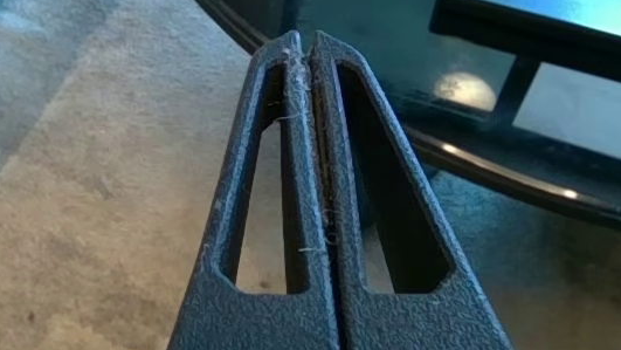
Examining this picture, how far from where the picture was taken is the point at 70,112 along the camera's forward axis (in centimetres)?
103.4

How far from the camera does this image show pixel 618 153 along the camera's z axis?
19.97 inches

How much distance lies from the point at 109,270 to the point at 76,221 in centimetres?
8.3

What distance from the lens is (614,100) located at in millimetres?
537

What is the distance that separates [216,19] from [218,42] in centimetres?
60.7

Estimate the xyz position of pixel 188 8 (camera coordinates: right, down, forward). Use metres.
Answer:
(-0.197, -0.263, 1.189)

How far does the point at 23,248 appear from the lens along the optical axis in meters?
0.893

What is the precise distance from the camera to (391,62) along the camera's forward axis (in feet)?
1.750

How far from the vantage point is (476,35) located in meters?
0.561

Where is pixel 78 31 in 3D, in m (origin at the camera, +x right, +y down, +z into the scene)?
(-0.359, -0.220, 1.135)

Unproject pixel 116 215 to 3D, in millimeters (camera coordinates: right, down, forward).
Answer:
(-244, 51, 938)

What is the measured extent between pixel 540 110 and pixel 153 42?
0.745 m

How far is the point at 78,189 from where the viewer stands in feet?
3.136

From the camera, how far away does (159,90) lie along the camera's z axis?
107.6 cm

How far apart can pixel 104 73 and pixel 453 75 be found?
689 mm

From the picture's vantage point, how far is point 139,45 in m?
1.130
